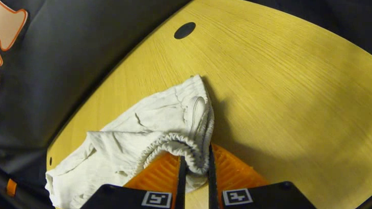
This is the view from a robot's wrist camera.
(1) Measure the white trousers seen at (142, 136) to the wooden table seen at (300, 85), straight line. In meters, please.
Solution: 0.192 m
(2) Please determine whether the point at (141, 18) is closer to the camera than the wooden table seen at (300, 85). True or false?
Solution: false
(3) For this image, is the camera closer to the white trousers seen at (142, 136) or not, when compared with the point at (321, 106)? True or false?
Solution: false
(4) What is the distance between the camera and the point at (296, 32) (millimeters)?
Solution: Somewhere near 152 mm.
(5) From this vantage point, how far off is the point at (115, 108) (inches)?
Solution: It's 12.0 in away.
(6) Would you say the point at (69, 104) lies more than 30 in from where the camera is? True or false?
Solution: false
